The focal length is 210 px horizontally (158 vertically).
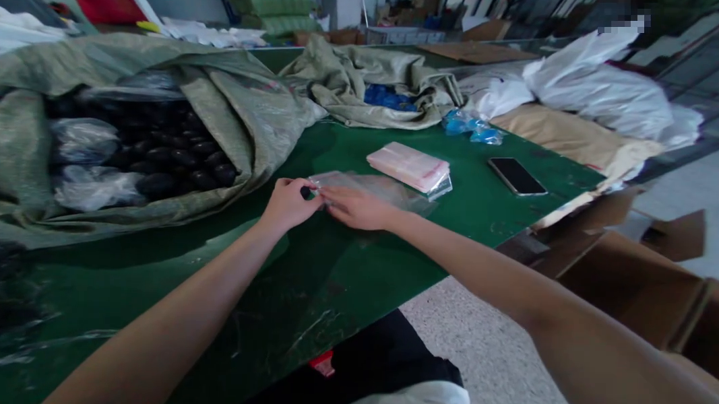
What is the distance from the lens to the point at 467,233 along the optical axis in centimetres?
39.1

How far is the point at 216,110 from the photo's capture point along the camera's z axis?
17.40 inches

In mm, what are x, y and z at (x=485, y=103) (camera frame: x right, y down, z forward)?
(533, -553, 892)

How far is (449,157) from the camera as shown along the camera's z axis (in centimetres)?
58.1

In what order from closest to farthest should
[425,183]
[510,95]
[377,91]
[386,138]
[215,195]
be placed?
[215,195] → [425,183] → [386,138] → [377,91] → [510,95]

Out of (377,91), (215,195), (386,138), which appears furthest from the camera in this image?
(377,91)

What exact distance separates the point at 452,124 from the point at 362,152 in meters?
0.350

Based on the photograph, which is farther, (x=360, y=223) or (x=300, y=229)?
(x=300, y=229)

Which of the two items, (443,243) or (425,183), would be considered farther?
(425,183)

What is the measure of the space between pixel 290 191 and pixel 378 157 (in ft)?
0.764

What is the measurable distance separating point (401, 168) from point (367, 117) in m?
0.303

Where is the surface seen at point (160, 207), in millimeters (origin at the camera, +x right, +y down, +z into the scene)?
(-304, 11, 326)

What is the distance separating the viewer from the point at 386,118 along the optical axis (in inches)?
24.76

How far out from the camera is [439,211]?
0.429 meters

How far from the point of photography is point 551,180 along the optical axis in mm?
528

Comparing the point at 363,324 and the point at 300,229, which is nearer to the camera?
the point at 363,324

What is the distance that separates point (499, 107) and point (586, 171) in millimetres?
538

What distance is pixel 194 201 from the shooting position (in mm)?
346

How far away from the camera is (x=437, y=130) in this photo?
2.260 feet

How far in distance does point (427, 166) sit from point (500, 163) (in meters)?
0.245

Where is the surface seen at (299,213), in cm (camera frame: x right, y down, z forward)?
(-9.2, 2.3, 32.7)

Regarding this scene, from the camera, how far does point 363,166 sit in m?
0.533

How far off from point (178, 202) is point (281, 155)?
0.235 m
